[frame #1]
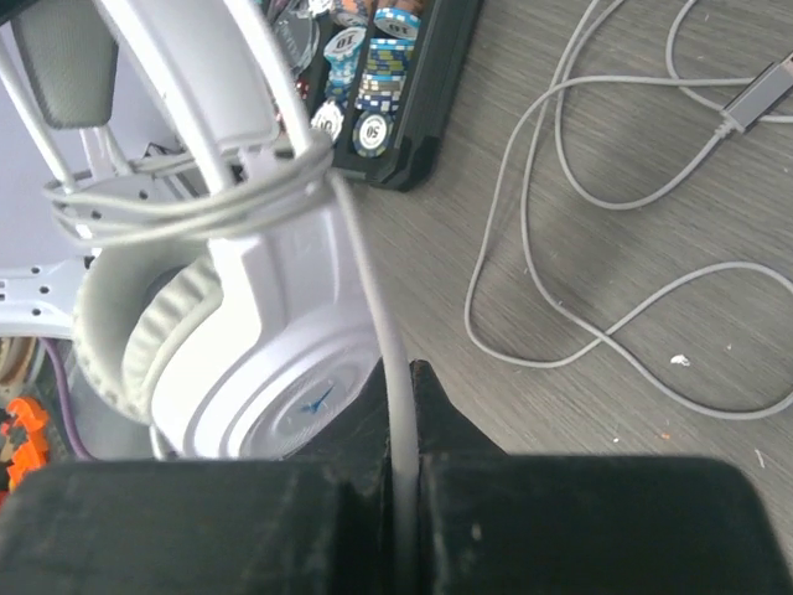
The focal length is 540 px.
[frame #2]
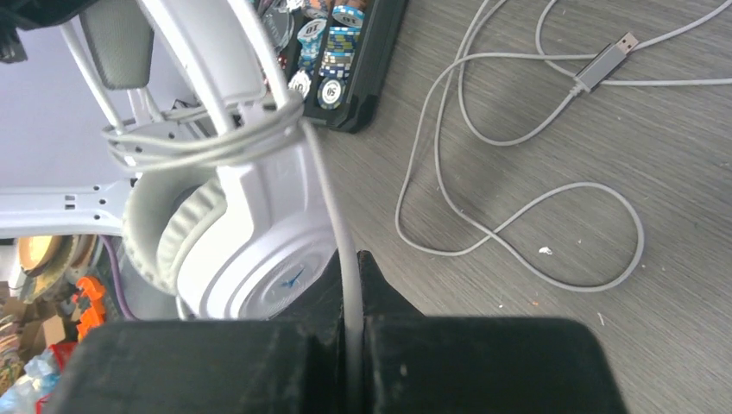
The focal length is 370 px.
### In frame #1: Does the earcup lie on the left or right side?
left

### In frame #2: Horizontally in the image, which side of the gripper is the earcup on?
left

